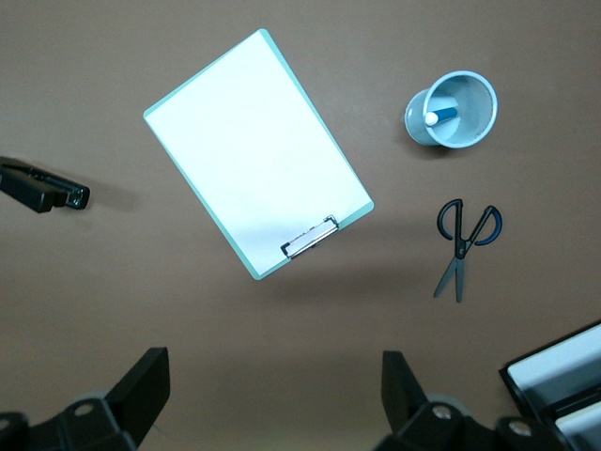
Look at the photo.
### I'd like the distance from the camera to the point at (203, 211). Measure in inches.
It's about 22 in away.

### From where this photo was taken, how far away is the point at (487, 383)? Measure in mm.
I'd estimate 596 mm.

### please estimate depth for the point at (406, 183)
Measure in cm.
The point at (406, 183) sits about 55 cm away.

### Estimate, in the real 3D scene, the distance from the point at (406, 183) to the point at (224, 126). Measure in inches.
roughly 11 in

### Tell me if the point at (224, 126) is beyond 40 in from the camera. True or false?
false

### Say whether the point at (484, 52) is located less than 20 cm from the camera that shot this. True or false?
false

